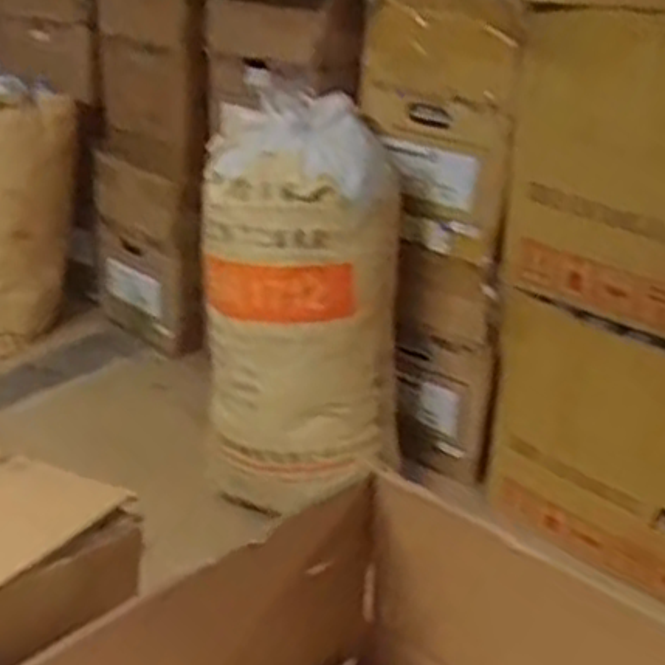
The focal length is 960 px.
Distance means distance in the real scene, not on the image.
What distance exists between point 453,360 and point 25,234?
4.033ft

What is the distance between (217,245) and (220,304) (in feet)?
0.403

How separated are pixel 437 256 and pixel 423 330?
0.183m

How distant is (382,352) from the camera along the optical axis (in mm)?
1925

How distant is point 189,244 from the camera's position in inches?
100.38

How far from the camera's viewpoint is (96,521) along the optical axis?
2.589 ft

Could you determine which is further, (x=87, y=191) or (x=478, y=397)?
(x=87, y=191)

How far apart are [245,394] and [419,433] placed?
49.5 centimetres

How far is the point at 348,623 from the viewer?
0.768 meters

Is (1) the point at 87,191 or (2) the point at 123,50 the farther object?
(1) the point at 87,191

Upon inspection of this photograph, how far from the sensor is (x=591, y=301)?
169.7 centimetres

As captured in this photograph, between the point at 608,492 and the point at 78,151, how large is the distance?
1.777m

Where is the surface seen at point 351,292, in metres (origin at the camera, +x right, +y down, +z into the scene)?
(0.034, -0.075, 1.791)

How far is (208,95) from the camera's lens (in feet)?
7.676

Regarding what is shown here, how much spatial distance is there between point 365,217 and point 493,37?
41.3 cm

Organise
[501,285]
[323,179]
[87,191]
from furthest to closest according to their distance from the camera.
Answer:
[87,191] > [501,285] > [323,179]

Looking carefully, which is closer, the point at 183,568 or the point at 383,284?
the point at 383,284

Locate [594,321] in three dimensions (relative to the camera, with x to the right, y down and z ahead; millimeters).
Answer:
(466, -20, 1732)

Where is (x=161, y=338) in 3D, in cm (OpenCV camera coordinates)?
(-49.5, 1.8, 278.3)

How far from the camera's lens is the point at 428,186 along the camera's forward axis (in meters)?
1.961

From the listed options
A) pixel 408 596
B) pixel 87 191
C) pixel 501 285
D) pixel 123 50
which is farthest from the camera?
pixel 87 191

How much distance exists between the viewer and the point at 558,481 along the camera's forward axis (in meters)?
1.797

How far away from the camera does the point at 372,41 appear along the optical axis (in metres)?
2.053
